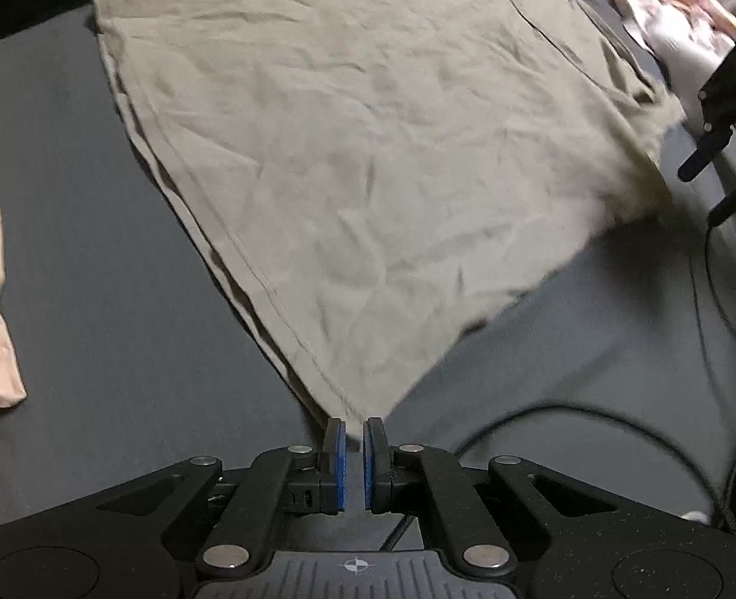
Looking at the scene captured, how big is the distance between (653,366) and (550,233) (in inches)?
4.66

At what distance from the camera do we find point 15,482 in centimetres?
14.7

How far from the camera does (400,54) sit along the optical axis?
283mm

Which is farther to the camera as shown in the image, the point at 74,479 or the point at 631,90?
the point at 631,90

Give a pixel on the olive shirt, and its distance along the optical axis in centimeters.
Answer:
[357,136], 24.7 centimeters

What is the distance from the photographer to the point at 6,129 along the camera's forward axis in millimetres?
200

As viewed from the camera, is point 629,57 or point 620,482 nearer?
point 620,482

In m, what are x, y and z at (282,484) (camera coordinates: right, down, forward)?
(-0.018, 0.039, 0.086)

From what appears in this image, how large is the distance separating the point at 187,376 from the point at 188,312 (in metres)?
0.031

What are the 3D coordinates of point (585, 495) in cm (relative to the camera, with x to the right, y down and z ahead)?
(4.5, 3.9, 7.6)

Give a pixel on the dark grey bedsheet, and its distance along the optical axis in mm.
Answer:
[89, 279], 191 mm

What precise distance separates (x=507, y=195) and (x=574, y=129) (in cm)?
11.9

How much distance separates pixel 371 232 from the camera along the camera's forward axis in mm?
229

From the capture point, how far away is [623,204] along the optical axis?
0.297m

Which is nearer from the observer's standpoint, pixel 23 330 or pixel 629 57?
pixel 23 330

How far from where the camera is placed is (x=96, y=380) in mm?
177

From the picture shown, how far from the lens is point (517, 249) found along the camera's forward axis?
250mm

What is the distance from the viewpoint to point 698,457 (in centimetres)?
24.4

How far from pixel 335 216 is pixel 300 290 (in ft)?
0.149
